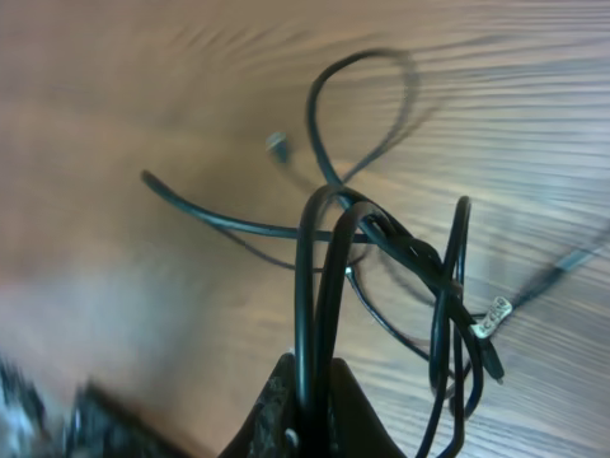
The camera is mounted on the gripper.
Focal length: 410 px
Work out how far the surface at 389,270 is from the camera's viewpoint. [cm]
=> 36.2cm
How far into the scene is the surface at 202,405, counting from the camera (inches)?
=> 18.9in
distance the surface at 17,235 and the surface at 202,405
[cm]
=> 46.4cm
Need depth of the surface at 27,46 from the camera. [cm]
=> 68.3cm
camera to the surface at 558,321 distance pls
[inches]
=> 11.6in
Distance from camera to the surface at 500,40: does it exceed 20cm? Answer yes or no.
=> Yes
